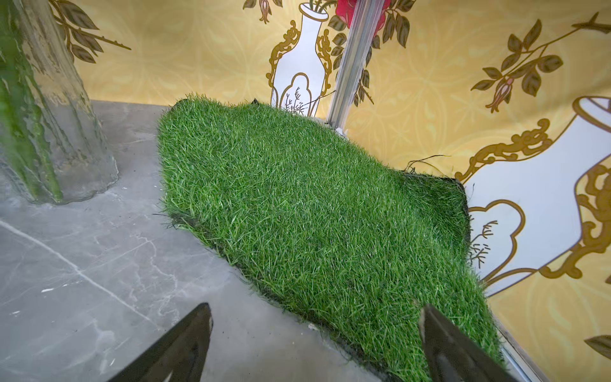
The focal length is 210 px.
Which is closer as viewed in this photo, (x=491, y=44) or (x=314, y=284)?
(x=314, y=284)

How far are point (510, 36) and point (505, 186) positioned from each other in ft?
0.563

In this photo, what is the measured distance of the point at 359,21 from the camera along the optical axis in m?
0.457

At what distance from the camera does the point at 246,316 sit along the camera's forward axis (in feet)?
0.604

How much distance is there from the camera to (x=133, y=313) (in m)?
0.166

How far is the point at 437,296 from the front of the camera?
0.758 feet

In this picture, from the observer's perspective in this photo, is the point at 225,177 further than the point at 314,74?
No

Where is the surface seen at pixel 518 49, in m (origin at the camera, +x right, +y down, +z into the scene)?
(0.246, -0.159, 0.256)

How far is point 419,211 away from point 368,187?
0.100m

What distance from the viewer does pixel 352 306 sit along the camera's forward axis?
20.1 centimetres

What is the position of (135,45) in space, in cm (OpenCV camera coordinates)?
(-31.3, -24.1, 37.9)

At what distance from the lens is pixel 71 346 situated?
0.477 feet

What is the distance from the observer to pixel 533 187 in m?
0.254

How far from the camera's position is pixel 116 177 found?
24.8 cm

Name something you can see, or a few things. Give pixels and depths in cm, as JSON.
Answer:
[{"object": "green mat", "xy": [314, 215], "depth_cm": 26.5}]

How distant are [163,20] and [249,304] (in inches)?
18.13

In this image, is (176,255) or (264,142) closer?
(176,255)

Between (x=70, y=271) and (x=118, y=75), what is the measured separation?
37.2cm
